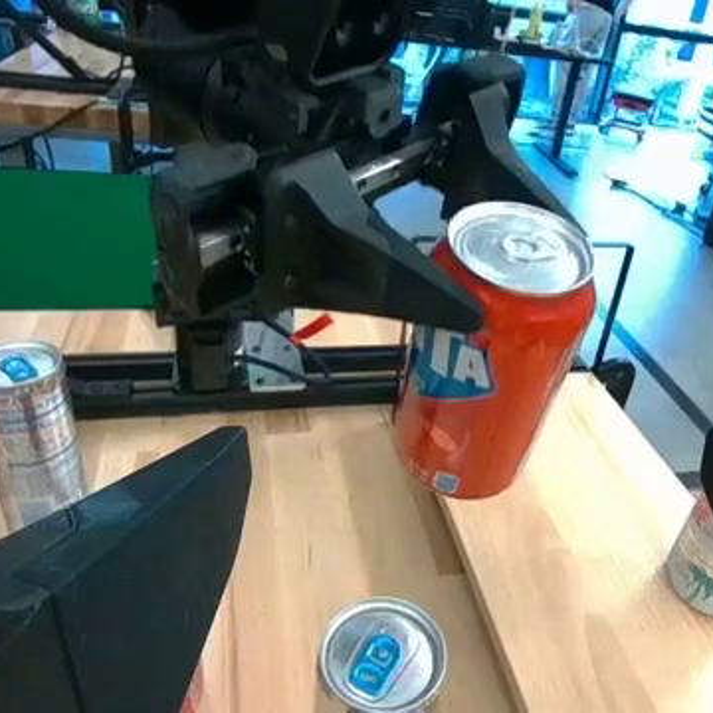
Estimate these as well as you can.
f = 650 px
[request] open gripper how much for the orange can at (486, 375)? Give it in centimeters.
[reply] 5.8 centimeters
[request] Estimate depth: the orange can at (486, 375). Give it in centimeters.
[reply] 23.0 centimeters
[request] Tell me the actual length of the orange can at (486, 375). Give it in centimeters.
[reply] 12.3 centimeters
